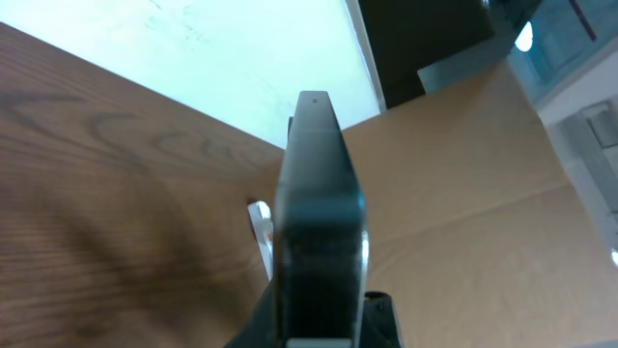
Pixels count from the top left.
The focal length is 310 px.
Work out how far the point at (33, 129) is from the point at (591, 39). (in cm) 337.9 centimetres
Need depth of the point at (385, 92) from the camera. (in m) 1.052 metres
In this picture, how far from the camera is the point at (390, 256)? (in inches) 40.0 inches
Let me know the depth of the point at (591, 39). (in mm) 2413 millimetres
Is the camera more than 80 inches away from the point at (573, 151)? yes
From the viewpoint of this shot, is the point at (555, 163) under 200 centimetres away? yes
